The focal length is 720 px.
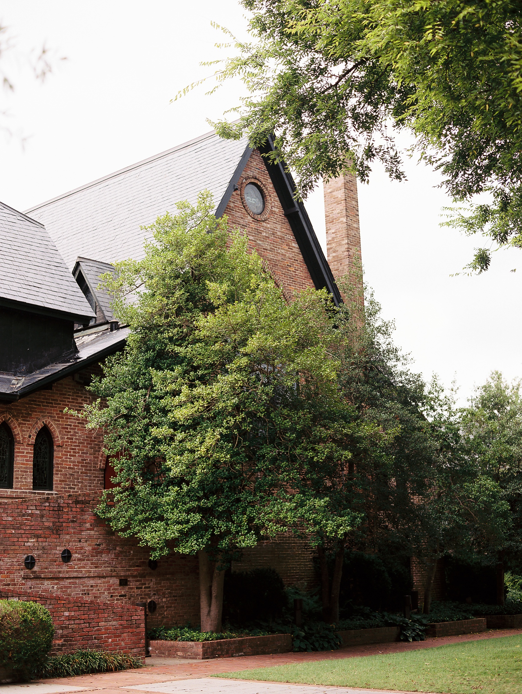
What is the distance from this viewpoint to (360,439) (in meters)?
15.2

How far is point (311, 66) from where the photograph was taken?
11320 millimetres

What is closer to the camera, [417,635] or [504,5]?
[504,5]

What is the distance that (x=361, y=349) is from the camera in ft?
60.1

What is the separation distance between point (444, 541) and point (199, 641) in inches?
291

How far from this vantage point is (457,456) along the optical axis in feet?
61.8

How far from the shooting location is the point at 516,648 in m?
13.3

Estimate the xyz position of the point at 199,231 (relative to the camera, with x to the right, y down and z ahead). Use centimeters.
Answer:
(-127, -236, 1466)

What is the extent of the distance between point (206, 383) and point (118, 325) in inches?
141

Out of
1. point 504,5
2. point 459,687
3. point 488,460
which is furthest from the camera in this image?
point 488,460

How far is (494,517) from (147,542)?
1038cm

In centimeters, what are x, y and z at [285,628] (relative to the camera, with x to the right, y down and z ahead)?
(52, 606, 1545)

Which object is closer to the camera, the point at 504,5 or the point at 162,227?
the point at 504,5

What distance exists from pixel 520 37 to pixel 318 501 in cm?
879

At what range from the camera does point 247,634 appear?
1452cm

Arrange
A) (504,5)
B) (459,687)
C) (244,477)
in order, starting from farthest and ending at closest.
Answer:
(244,477) > (459,687) > (504,5)

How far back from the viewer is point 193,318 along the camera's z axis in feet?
48.3

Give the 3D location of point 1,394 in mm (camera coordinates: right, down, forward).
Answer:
(-4822, 872, 13297)

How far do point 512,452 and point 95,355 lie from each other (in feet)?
45.5

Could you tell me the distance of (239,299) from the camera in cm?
1494

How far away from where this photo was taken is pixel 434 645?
16.5 meters

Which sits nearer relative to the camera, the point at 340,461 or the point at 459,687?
the point at 459,687

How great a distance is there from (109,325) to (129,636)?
730 cm
